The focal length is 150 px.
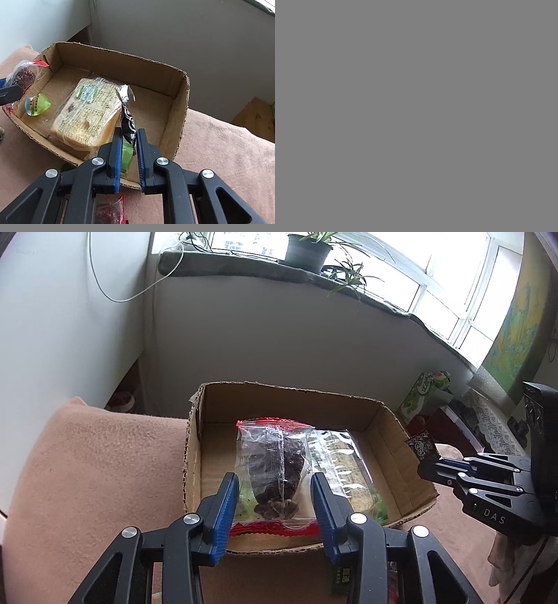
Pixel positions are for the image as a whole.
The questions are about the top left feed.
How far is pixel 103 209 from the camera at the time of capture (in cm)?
13.5

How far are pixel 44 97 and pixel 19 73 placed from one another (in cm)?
8.6

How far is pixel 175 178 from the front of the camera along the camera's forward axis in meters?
0.067

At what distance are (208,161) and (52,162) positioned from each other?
0.237 metres

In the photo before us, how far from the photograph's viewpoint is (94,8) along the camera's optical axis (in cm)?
57.9

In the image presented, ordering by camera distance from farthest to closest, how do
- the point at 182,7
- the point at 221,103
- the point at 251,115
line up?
the point at 221,103, the point at 251,115, the point at 182,7

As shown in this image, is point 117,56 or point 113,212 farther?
point 117,56

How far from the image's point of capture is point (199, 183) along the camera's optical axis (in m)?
0.068

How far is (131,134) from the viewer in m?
0.120

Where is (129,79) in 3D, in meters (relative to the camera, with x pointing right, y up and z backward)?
(-0.014, 0.056, -0.257)

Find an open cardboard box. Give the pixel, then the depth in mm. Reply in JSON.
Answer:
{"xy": [134, 67], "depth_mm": 234}

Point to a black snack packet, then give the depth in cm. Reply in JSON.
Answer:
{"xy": [128, 121], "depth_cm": 12.3}

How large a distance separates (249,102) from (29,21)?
1.083 metres

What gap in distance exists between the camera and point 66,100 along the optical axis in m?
0.238

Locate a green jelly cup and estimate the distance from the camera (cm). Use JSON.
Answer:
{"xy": [37, 105], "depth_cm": 20.6}

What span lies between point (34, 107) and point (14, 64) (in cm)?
22.5

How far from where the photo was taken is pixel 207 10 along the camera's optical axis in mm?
414

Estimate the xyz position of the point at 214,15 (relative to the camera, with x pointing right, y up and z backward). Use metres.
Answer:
(0.302, 0.349, -0.421)

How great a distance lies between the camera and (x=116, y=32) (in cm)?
65.7

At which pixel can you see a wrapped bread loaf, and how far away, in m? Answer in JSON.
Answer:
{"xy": [85, 116], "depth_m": 0.181}

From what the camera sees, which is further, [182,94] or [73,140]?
[182,94]
